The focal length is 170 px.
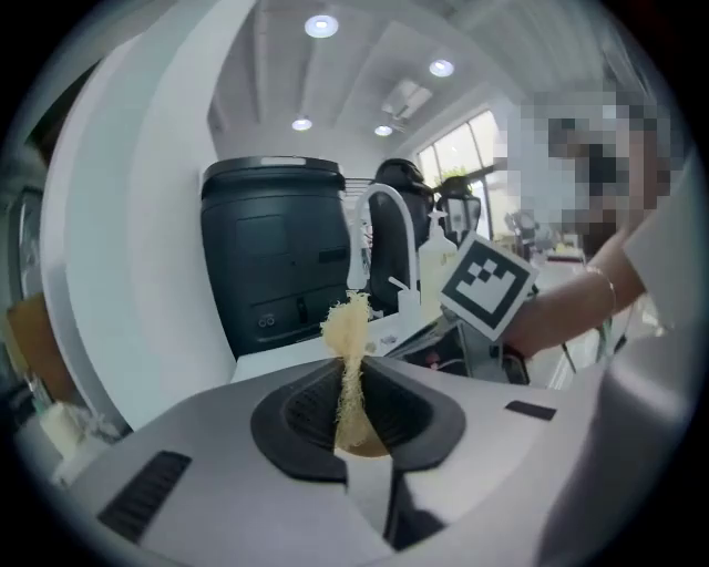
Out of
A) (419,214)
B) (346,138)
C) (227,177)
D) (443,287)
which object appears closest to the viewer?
(443,287)

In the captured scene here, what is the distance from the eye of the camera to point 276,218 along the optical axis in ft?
1.53

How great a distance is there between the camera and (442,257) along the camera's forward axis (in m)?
0.40

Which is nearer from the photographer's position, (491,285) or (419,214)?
(491,285)

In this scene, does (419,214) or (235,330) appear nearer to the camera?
(235,330)

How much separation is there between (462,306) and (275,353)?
412 mm

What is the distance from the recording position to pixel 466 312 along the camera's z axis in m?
0.11

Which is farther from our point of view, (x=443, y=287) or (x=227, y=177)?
(x=227, y=177)

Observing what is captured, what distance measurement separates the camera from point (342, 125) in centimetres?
504.7

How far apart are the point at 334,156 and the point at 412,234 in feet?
21.71

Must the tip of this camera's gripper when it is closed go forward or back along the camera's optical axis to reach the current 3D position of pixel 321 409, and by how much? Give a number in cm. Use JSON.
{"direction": "back", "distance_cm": 3.1}

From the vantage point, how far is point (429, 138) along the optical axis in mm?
4316

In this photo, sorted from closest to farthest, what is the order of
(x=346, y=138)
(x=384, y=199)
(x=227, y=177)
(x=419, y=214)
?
(x=227, y=177)
(x=384, y=199)
(x=419, y=214)
(x=346, y=138)

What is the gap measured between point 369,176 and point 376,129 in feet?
6.79

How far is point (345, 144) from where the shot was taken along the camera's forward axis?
5.28m

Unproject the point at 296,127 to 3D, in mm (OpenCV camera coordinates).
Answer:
(-1962, -5240, 4443)

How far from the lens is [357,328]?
4.28 inches

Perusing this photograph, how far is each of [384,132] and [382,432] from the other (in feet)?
26.19

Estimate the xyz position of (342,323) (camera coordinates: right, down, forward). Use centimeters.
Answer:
(-0.7, 3.1, 11.3)

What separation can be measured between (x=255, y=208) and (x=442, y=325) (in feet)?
1.76

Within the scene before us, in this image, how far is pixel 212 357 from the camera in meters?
0.28

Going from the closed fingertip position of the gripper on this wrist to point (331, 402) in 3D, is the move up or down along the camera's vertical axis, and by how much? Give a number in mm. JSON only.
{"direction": "down", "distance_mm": 24}

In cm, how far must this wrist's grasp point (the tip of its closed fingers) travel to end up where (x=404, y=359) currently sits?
7.2

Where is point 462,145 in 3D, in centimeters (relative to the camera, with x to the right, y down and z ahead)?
(322.7, -393.3, 360.5)

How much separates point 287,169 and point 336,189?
19.9cm

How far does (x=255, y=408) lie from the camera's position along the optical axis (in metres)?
0.05

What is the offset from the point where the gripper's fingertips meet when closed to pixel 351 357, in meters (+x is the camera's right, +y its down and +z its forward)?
(-0.009, -0.001, -0.006)
